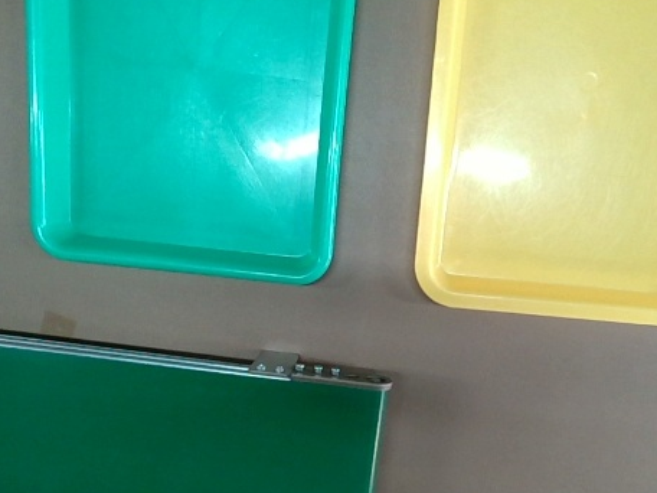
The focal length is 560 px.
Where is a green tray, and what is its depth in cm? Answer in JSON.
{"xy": [186, 100], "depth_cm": 46.5}
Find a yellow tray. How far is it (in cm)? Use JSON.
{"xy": [595, 101], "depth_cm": 46.7}
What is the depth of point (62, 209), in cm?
47.6
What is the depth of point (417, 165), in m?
0.48
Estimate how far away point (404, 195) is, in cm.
48.4
